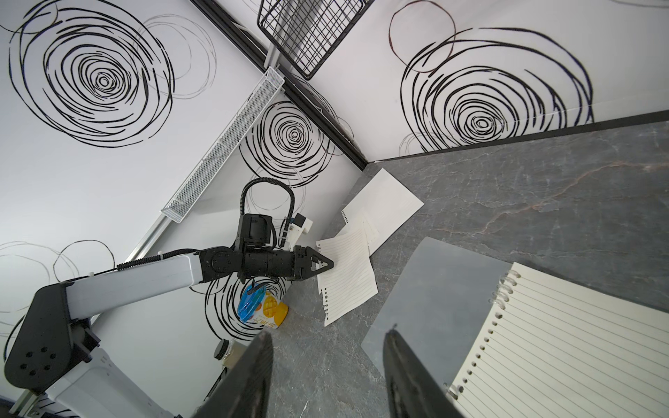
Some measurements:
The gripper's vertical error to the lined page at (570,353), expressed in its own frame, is 11.5 cm down.
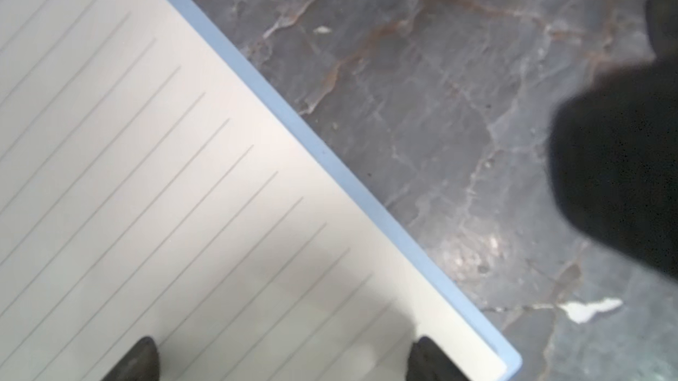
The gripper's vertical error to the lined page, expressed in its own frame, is 3.3 cm up.
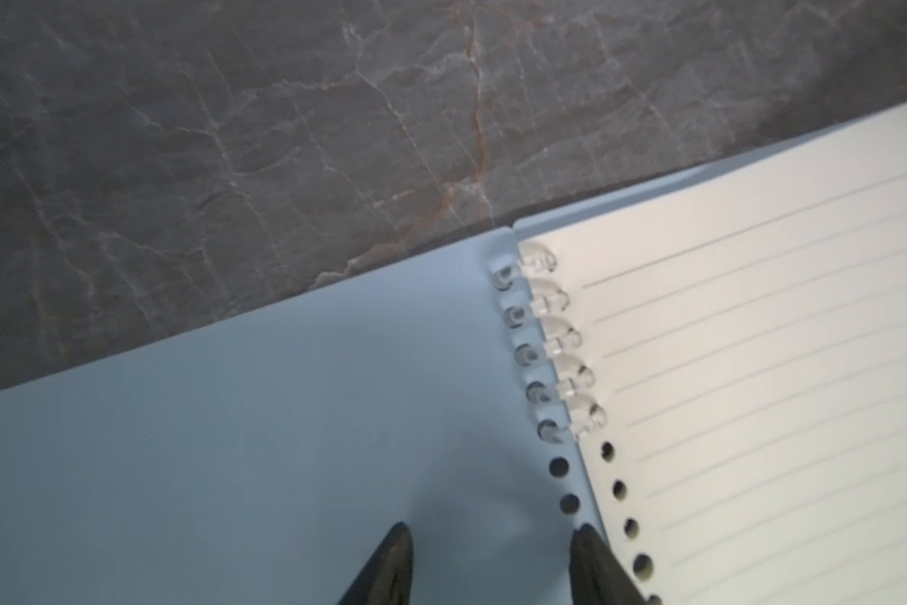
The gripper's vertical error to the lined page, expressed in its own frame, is 4.1 cm up.
